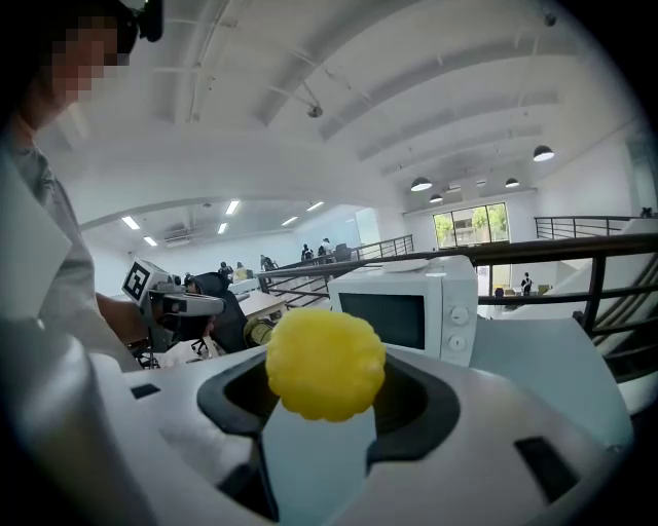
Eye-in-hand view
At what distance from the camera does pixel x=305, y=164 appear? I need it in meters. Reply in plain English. Around 2.8 m.
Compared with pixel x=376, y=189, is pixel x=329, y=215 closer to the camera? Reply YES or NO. NO
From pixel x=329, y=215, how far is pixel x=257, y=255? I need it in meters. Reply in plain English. My estimate is 3.4 m.
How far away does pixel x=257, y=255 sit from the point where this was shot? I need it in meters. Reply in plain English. It's roughly 6.1 m from the lens.
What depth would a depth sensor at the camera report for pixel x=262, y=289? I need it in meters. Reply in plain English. Maybe 2.1 m.
